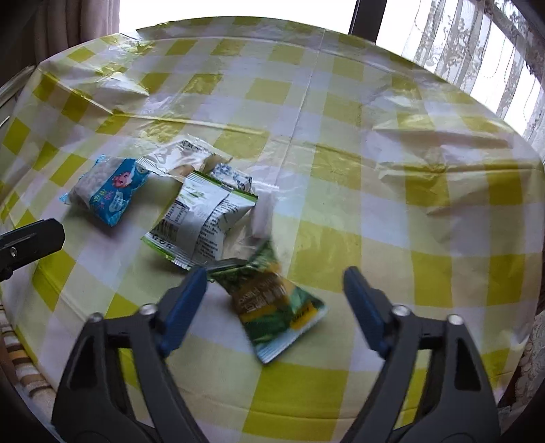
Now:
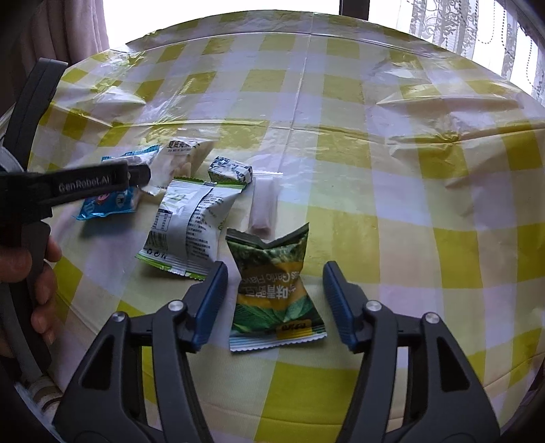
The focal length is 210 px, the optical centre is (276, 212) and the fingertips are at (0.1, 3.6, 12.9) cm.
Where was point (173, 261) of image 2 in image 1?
[178, 252]
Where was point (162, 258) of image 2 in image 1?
[167, 247]
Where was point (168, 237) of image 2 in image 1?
[180, 230]
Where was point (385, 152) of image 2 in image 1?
[375, 176]
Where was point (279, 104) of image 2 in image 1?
[280, 117]
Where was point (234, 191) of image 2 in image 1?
[248, 202]
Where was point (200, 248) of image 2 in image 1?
[208, 249]
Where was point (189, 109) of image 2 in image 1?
[192, 109]
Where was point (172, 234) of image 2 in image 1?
[185, 229]
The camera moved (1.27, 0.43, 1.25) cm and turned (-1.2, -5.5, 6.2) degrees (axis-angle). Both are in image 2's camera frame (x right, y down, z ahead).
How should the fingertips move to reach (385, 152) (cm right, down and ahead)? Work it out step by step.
Same point in image 1: (375, 176)
Lens distortion: too large to triangulate
Depth ~ 19.2 cm
Right of the camera ~ 11.4 cm
Down from the camera ~ -6.3 cm
Offset = (right, down, depth) - fingertips = (11.4, -6.3, 19.2) - (0.1, 3.6, 12.9) = (11.3, -9.9, 6.3) cm
Would the fingertips close on that exact spot? no
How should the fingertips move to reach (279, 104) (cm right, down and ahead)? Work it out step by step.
Same point in image 1: (280, 117)
Lens distortion: too large to triangulate
Depth ~ 23.4 cm
Right of the camera ~ 0.4 cm
Down from the camera ~ -13.3 cm
Offset = (right, down, depth) - fingertips = (0.4, -13.3, 23.4) - (0.1, 3.6, 12.9) = (0.3, -16.9, 10.5) cm
Would the fingertips close on that exact spot? no
